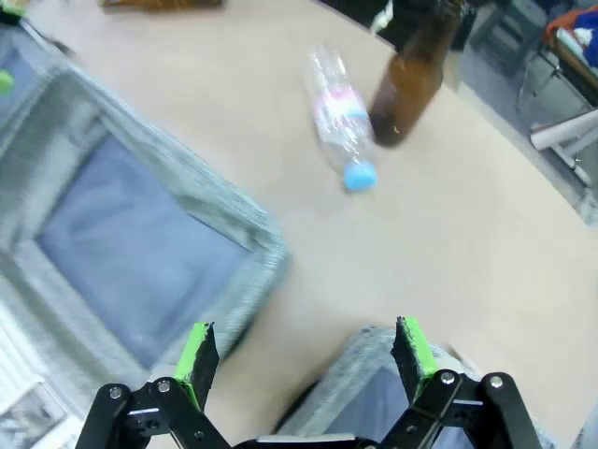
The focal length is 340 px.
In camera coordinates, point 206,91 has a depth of 37 centimeters.
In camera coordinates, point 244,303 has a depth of 23 centimeters.
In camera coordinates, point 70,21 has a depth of 39 centimeters.
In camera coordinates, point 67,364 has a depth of 23 centimeters.
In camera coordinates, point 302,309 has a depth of 33 centimeters.
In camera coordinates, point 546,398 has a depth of 32 centimeters.
